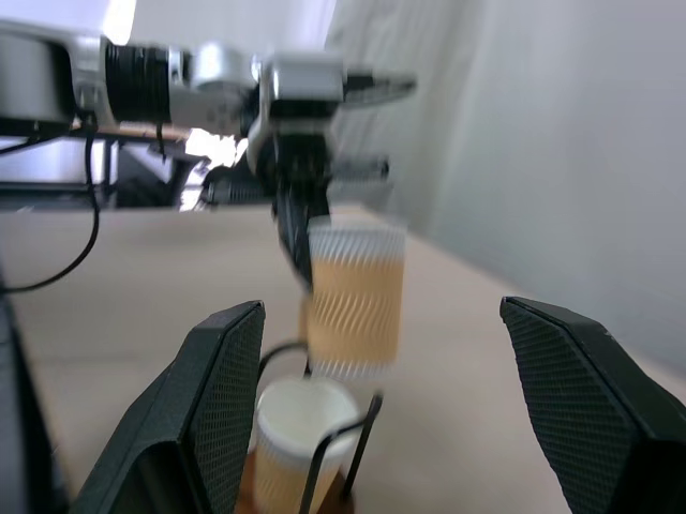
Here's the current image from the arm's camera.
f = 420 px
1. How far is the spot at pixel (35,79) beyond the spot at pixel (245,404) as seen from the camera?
19.1 centimeters
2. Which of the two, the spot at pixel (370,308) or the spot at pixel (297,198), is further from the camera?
the spot at pixel (297,198)
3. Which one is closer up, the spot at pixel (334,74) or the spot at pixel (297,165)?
the spot at pixel (334,74)
